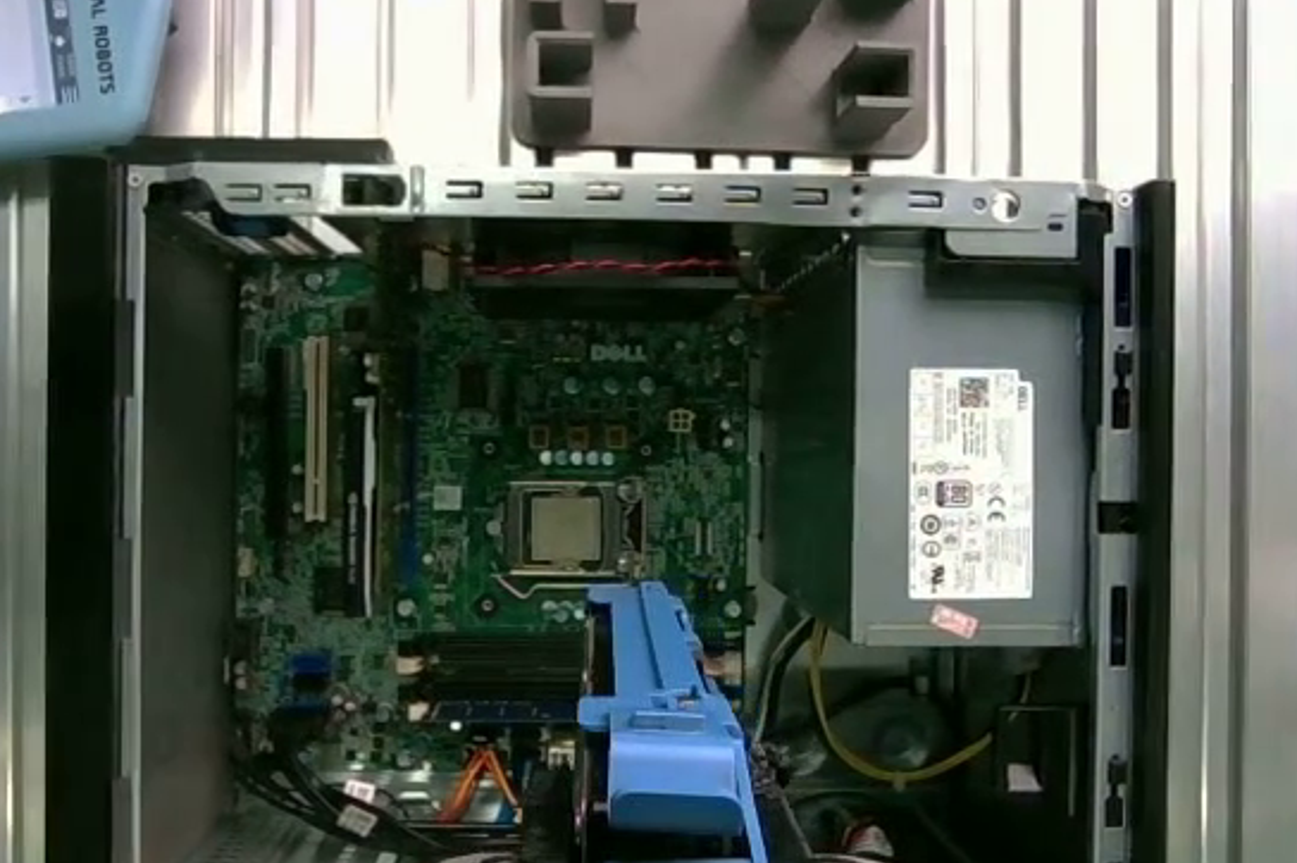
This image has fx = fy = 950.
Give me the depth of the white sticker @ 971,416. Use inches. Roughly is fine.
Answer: 12 inches
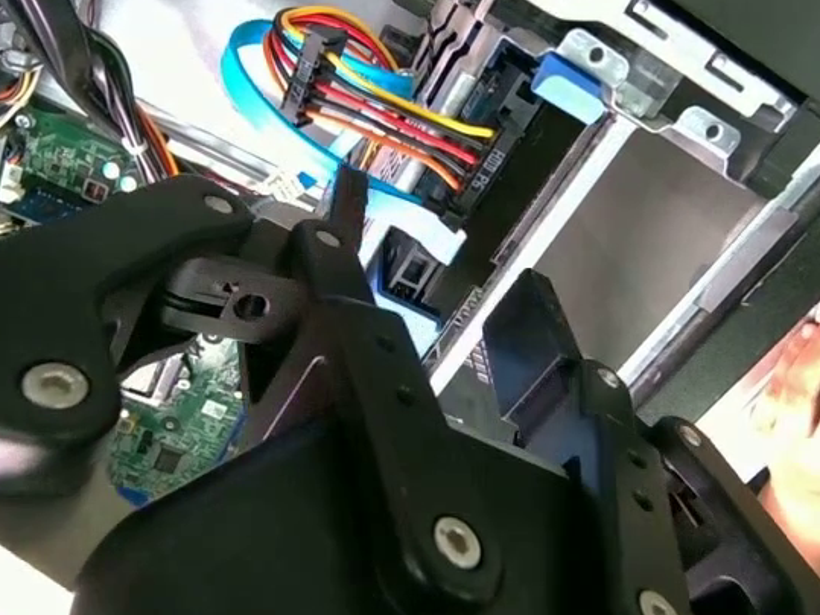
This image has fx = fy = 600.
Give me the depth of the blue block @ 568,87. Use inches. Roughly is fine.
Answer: 5 inches
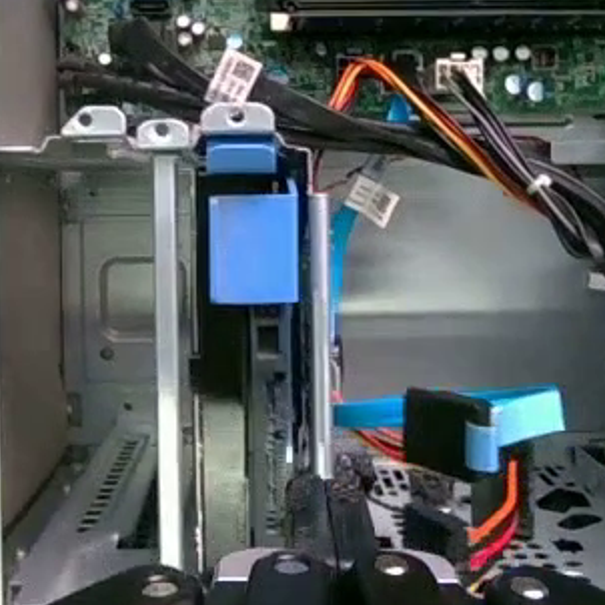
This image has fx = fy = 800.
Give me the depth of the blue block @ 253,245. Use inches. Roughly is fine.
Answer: 8 inches
